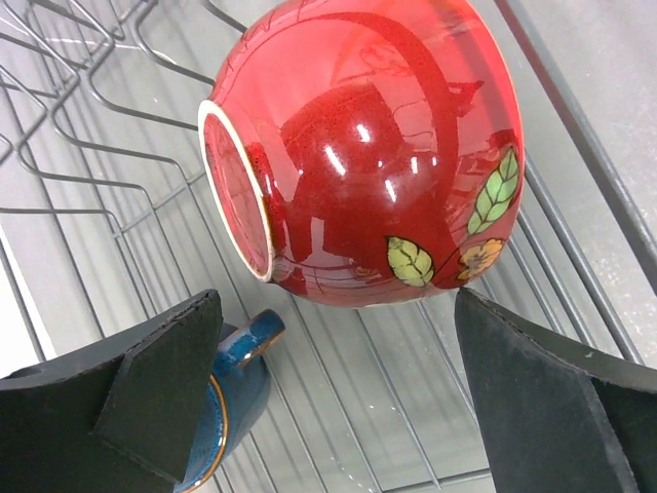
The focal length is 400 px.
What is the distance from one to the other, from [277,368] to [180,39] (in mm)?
211

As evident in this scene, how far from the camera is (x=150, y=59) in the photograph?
0.26 metres

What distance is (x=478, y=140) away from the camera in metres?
0.09

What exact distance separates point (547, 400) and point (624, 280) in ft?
0.37

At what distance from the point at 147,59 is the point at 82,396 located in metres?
0.25

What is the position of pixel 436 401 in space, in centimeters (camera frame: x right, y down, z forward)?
(5.2, 7.7, 20.0)

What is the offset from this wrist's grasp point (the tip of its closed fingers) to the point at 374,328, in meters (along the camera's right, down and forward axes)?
(0.020, 0.023, 0.061)

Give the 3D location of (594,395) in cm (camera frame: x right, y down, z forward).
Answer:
(4.3, 2.5, 6.6)

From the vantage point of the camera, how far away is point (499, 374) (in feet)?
0.35

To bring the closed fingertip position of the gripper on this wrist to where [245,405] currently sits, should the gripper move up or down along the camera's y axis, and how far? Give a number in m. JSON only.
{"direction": "down", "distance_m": 0.053}

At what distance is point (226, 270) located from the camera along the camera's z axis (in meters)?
0.25

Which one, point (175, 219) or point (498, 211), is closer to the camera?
point (498, 211)

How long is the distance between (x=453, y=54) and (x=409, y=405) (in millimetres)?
171

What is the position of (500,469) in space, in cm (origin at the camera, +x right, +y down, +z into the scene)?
(4.5, 6.0, 10.7)

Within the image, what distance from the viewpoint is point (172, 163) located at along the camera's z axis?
0.845 feet

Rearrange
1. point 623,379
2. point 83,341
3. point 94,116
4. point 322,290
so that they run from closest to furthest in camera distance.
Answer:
point 623,379, point 322,290, point 94,116, point 83,341

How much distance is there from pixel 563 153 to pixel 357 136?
0.399 ft

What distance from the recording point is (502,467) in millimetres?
105

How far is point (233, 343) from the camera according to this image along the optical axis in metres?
0.18

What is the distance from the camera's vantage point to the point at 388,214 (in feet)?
0.31

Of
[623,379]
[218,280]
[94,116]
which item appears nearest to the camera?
[623,379]

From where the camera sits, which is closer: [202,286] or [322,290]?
[322,290]

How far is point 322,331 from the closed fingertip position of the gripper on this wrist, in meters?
0.08

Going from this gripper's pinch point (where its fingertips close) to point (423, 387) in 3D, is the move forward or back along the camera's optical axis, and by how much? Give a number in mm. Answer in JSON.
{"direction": "forward", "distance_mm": 53}

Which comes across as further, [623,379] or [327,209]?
[327,209]

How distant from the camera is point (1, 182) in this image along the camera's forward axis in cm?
34.0

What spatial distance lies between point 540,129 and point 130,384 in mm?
177
